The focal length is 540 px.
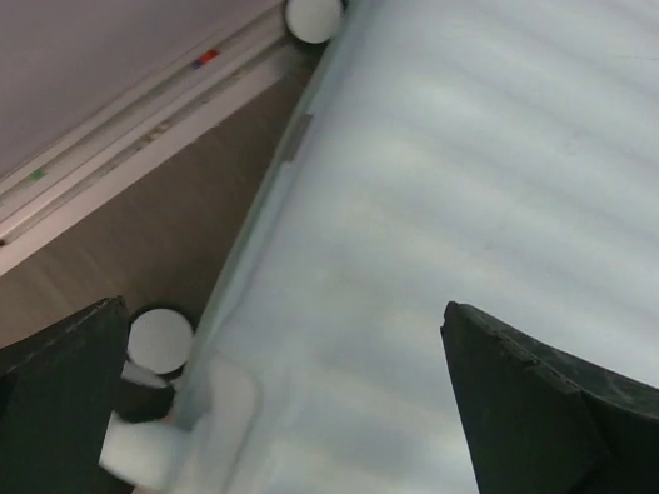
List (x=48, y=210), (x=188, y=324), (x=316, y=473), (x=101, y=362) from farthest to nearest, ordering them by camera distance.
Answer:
(x=48, y=210) → (x=188, y=324) → (x=316, y=473) → (x=101, y=362)

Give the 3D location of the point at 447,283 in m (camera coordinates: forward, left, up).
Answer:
(0.214, -0.045, -0.014)

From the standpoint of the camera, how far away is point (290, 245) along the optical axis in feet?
0.667

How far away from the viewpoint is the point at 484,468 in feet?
0.398

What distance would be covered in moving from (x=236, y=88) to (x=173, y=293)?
0.191 meters

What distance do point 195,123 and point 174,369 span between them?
0.703ft

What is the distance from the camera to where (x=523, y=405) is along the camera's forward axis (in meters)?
0.101

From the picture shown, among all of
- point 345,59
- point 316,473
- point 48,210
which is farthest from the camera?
point 48,210

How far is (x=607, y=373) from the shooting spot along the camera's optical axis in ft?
0.326

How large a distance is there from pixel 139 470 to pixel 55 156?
342mm

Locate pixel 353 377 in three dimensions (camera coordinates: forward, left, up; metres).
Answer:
(0.200, -0.008, -0.048)

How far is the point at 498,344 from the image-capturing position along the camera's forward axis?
0.371ft

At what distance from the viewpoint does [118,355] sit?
138mm

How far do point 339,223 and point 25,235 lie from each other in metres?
0.324

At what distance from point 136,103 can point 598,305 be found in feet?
1.292

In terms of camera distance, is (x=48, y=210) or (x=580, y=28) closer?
(x=580, y=28)

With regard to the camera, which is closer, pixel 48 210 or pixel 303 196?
pixel 303 196

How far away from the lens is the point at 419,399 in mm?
205

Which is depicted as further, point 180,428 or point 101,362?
point 180,428

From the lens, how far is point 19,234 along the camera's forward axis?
420mm

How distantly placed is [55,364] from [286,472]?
115 millimetres

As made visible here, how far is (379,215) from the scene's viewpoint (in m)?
0.212

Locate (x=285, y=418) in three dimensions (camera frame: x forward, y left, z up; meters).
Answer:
(0.195, 0.016, -0.062)
